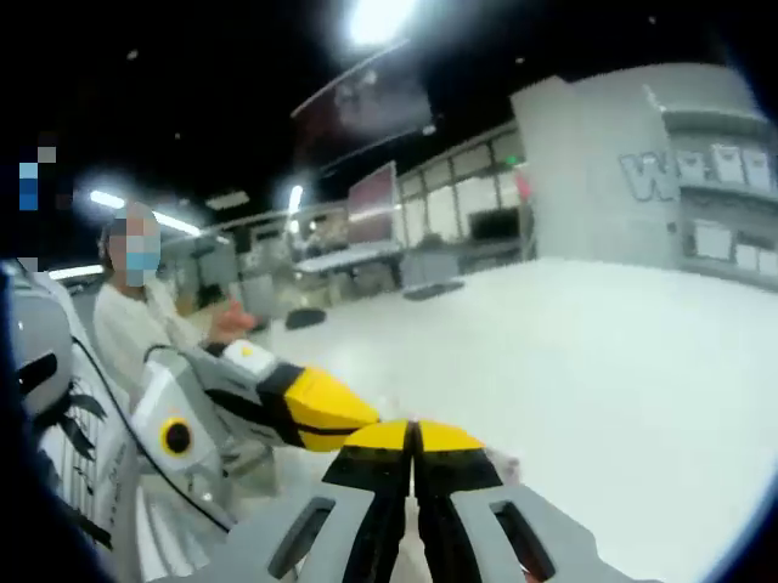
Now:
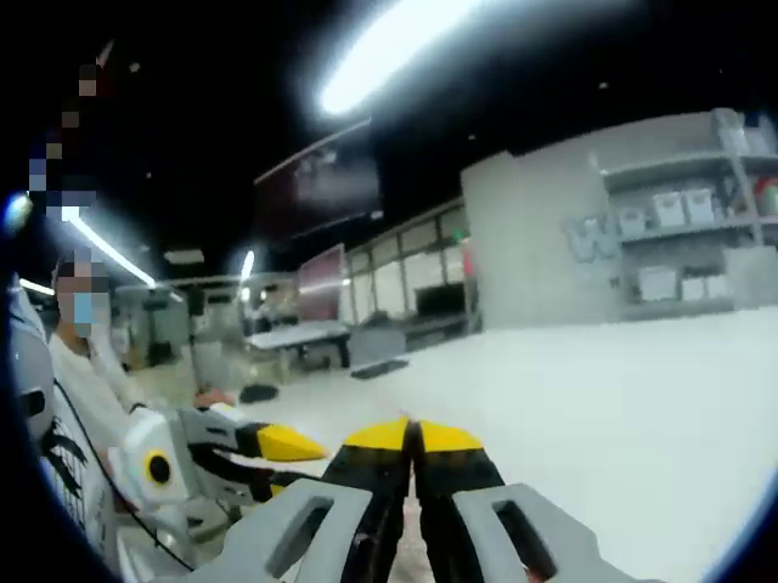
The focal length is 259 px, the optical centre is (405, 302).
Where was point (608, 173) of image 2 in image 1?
[667, 110]
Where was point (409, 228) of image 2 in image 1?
[461, 153]
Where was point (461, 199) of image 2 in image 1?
[513, 123]
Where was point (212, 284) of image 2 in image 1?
[258, 222]
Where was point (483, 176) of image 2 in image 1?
[535, 101]
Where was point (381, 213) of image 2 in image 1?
[433, 128]
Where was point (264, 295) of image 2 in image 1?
[313, 226]
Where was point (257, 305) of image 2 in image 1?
[306, 236]
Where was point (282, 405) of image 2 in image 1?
[329, 329]
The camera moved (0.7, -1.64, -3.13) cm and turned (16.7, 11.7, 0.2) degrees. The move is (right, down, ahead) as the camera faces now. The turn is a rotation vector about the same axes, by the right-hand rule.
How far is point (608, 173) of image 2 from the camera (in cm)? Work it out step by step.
Match in image 1: (667, 110)
Lens distortion: too large to triangulate
Estimated depth ≈ 140.6 cm
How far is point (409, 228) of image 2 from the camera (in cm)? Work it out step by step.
Match in image 1: (461, 153)
Lens distortion: too large to triangulate
Estimated depth ≈ 462.5 cm
